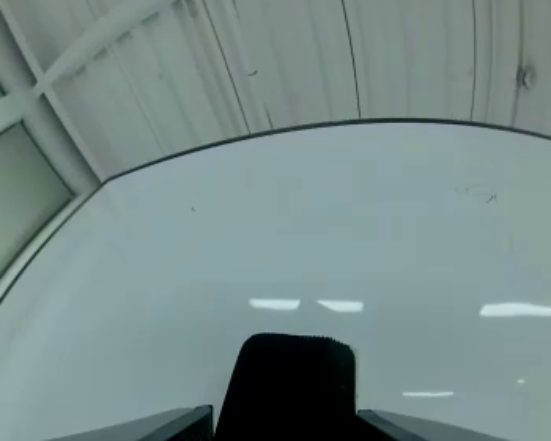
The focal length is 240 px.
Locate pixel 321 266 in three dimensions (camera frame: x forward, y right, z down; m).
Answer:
(0.177, 0.035, 0.034)

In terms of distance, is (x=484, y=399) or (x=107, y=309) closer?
(x=484, y=399)

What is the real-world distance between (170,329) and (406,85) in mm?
1724

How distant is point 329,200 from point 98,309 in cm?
26.4

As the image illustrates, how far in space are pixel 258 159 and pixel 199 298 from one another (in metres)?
0.264

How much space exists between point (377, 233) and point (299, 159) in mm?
193

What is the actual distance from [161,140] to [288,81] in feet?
3.243

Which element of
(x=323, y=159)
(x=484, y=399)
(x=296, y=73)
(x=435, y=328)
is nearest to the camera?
(x=484, y=399)

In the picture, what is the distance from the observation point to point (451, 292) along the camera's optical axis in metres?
0.134

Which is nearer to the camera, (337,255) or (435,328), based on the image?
(435,328)

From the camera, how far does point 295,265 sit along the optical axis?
18.4 centimetres

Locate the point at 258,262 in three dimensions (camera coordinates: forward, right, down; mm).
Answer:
(195, -14, 34)

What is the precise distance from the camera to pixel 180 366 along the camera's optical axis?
0.424 ft

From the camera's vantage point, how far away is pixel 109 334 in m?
0.166

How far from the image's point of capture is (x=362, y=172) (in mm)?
289

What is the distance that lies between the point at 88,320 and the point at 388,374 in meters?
0.266

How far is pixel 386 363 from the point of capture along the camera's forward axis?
4.21 inches

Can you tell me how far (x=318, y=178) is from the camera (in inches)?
11.64

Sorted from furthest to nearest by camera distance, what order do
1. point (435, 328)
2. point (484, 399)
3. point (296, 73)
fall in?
point (296, 73), point (435, 328), point (484, 399)

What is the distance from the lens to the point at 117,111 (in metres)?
1.579

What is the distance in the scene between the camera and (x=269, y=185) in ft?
1.012

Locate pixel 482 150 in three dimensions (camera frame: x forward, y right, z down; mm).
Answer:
(304, 308, -126)

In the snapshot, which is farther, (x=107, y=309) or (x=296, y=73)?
(x=296, y=73)
